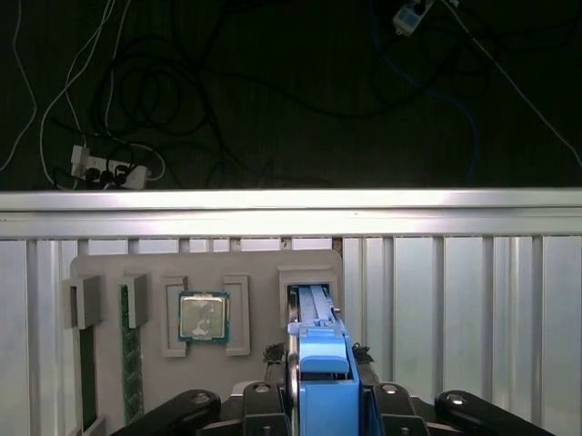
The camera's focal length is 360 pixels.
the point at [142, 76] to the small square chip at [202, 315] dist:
1.052 m
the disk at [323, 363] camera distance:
0.124 m
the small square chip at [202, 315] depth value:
0.259 m
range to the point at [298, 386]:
0.124 m
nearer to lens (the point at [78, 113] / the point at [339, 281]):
The point at [339, 281]
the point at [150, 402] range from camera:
0.272 m
